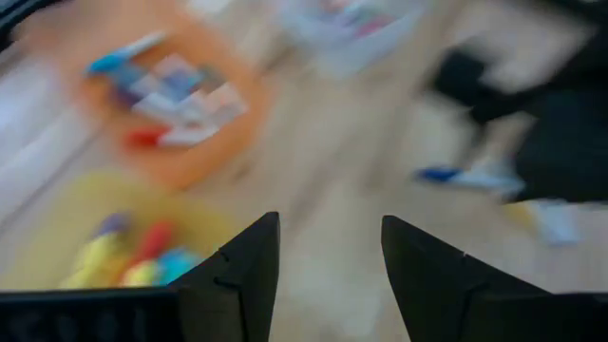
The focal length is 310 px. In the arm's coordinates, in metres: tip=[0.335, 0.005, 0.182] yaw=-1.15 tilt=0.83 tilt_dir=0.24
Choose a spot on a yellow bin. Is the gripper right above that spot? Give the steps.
Yellow bin: at (133, 261)
Spot straight below the gripper: (281, 284)
Error right in the image ≈ -0.114 m
Error up in the image ≈ 0.012 m
Image right, in the arm's axes = (cos(yaw), sin(yaw)) = (cos(-1.15), sin(-1.15)) = (0.408, -0.913)
Image up, in the arm's axes = (-sin(yaw), cos(yaw)) = (0.913, 0.408)
Move = error right · image right + error up · image up = -0.114 · (0.408, -0.913) + 0.012 · (0.913, 0.408) = (-0.036, 0.109) m
Target = tip + move = (0.335, 0.005) + (-0.036, 0.109) = (0.299, 0.114) m
Length of the move = √((-0.036)² + 0.109²) = 0.115 m
Lined up (within 0.02 m)? 0.115 ≥ 0.02, so no
